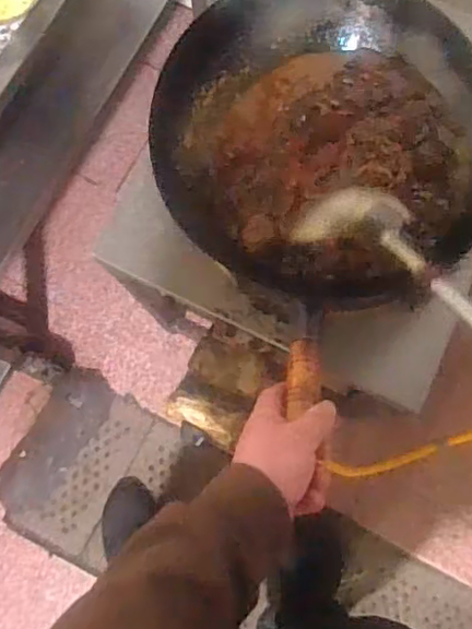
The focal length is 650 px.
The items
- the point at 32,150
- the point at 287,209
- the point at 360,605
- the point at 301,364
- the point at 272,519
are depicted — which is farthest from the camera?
the point at 360,605

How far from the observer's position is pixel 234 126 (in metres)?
0.755

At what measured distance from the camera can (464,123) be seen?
0.703 metres

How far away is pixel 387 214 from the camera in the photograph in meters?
0.556

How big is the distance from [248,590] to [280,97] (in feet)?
1.772

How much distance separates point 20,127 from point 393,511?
1.018 m

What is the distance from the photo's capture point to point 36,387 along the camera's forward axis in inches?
53.70

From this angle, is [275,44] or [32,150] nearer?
[275,44]

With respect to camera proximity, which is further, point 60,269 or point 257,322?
point 60,269

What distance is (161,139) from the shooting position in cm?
69.6

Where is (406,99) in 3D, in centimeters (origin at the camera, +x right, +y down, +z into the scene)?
(20.5, -25.8, 74.3)

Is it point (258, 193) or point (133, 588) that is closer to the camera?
point (133, 588)

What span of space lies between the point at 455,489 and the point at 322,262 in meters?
0.873

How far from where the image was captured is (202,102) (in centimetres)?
71.3

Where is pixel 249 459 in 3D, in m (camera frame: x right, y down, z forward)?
(0.011, 0.109, 0.512)

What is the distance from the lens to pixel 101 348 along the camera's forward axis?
1.412 m

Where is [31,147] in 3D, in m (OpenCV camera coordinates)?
(-0.356, -0.294, 1.123)

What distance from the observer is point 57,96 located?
1.137 meters

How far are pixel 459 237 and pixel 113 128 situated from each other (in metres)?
0.962

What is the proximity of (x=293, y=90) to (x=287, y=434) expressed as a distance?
0.437 metres

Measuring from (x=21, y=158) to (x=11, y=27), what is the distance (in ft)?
0.987

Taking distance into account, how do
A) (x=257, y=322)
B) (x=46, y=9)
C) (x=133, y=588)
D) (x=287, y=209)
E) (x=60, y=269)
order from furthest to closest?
(x=60, y=269), (x=46, y=9), (x=257, y=322), (x=287, y=209), (x=133, y=588)

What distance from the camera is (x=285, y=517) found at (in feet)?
1.630
